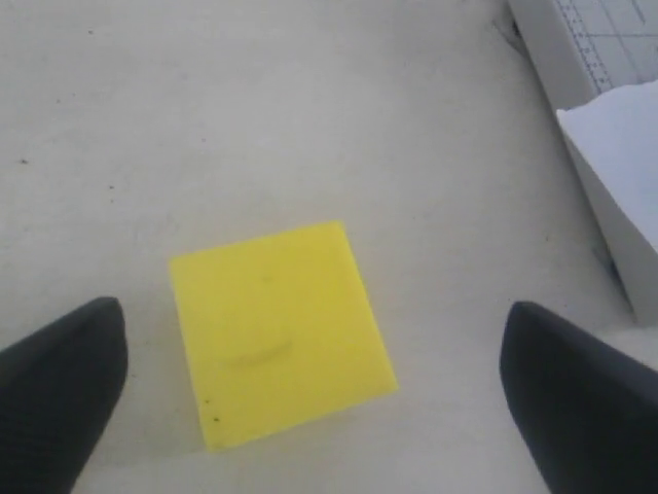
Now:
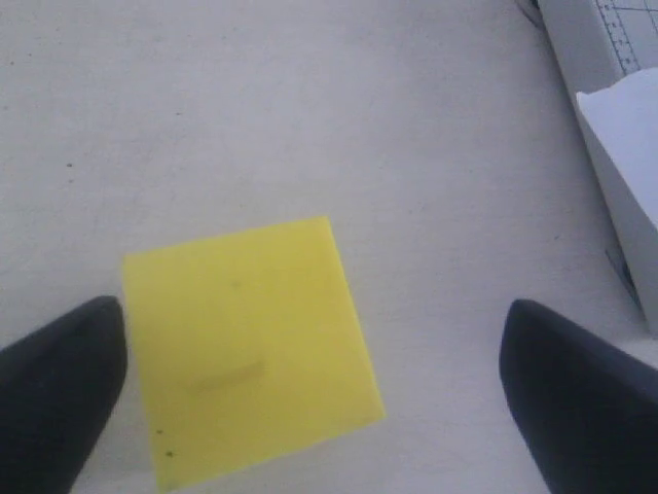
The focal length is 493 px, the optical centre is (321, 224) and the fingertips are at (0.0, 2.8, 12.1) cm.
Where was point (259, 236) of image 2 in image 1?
[283, 238]
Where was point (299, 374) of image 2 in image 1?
[322, 352]
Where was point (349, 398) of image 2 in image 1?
[365, 371]
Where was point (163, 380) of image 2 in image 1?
[208, 358]
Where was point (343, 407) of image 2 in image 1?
[361, 378]
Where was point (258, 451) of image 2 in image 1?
[290, 415]
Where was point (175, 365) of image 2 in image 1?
[217, 346]
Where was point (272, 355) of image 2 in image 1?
[298, 336]
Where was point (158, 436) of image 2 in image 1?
[206, 405]
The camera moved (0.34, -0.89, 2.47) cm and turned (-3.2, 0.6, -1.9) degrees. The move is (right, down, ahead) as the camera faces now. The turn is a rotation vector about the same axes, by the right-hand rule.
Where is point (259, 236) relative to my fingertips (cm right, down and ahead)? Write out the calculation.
Same point in image 1: (283, 238)
Lens distortion: small
With the camera's turn undone = (283, 238) rotated by (3.2, -0.6, 1.9) degrees = (278, 209)
Parallax in y = 209 - 236 = -27 px
Pixels from centre = 209 - 224 = -15 px
Depth = (focal length × move down - pixels from centre × move ahead) / parallax = (493 × (-0.89) - (-15) × 2.47) / (-27) = (-438.77 - (-37.05)) / (-27) = -401.72 / (-27) = 14.9 cm
Right of the camera = (x - centre x) × depth / focal length = (259 - 321) × 14.9 / 493 = -1.9 cm
Down from the camera = (y - centre y) × depth / focal length = (236 - 224) × 14.9 / 493 = 0.4 cm
Offset = (right, down, depth) - fingertips = (-1.9, 0.4, 14.9) - (0.0, 2.8, 12.1) = (-1.9, -2.4, 2.8) cm
If I closed now, would that point be between the fingertips? no
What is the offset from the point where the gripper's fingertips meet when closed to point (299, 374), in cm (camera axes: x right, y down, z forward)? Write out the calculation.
Same point in image 1: (322, 352)
Lens distortion: small
With the camera's turn undone = (322, 352) rotated by (3.2, -0.6, 1.9) degrees = (313, 323)
Parallax in y = 323 - 374 = -51 px
Pixels from centre = 323 - 224 = 99 px
Depth = (focal length × move down - pixels from centre × move ahead) / parallax = (493 × (-0.89) - 99 × 2.47) / (-51) = (-438.77 - 244.53) / (-51) = -683.3 / (-51) = 13.4 cm
Right of the camera = (x - centre x) × depth / focal length = (299 - 321) × 13.4 / 493 = -0.6 cm
Down from the camera = (y - centre y) × depth / focal length = (374 - 224) × 13.4 / 493 = 4.1 cm
Offset = (right, down, depth) - fingertips = (-0.6, 4.1, 13.4) - (0.0, 2.8, 12.1) = (-0.6, 1.3, 1.3) cm
If I closed now, would that point be between the fingertips? maybe
